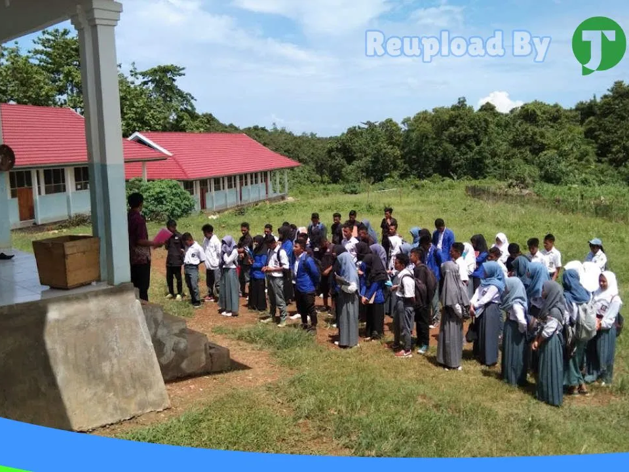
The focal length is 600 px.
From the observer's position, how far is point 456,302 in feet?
24.7

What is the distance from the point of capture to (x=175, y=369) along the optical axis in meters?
6.73

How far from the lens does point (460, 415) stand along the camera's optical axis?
591cm

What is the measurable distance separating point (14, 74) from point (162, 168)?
7639 millimetres

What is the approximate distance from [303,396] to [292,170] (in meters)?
36.5

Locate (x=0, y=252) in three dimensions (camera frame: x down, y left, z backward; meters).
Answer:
(0.22, 4.33, -8.37)

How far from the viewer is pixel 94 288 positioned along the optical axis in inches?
238

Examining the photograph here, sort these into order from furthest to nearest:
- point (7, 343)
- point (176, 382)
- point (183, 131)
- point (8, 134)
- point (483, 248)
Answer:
point (183, 131) > point (8, 134) > point (483, 248) > point (176, 382) > point (7, 343)

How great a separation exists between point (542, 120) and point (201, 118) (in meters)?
23.4

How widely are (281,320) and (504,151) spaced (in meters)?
32.3

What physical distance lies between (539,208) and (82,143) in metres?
17.0

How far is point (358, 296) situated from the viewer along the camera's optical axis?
8.85 metres

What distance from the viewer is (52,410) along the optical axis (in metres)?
5.47

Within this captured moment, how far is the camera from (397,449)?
5.07 m

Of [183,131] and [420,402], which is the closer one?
[420,402]

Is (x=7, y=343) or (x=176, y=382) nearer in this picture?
(x=7, y=343)

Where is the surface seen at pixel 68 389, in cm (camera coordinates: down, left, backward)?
(140, 226, -557)

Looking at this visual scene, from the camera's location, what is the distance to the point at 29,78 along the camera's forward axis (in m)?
26.1

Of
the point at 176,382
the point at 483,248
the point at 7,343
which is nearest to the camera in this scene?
the point at 7,343

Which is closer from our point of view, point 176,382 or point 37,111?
point 176,382

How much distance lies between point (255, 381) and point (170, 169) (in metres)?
19.4

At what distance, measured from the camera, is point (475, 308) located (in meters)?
7.68

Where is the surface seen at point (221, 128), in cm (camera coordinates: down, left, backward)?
(-893, 777, -5044)
